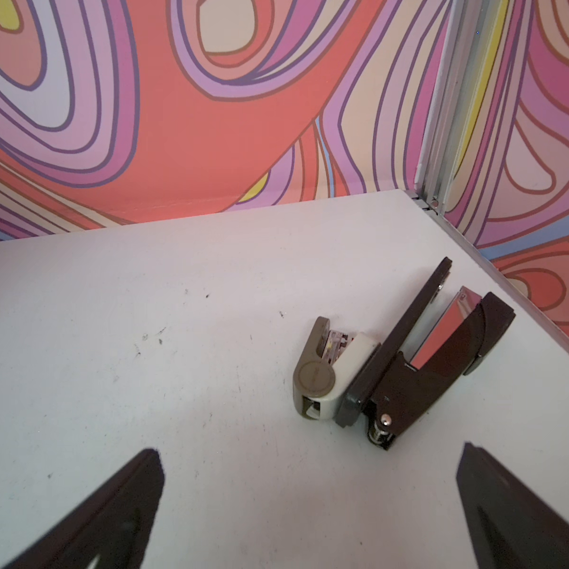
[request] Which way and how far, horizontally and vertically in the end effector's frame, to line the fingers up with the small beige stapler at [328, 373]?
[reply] 0.6 cm right; 4.7 cm down
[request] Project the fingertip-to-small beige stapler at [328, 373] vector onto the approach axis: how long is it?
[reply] 9.1 cm
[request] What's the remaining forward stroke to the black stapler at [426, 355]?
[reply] 11.3 cm
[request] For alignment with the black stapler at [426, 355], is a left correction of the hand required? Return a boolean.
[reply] false
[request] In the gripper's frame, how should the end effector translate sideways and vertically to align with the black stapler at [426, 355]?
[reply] 7.4 cm right; 5.1 cm down
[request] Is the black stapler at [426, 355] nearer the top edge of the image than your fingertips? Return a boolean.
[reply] true
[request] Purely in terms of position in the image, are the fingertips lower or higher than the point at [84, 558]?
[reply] higher
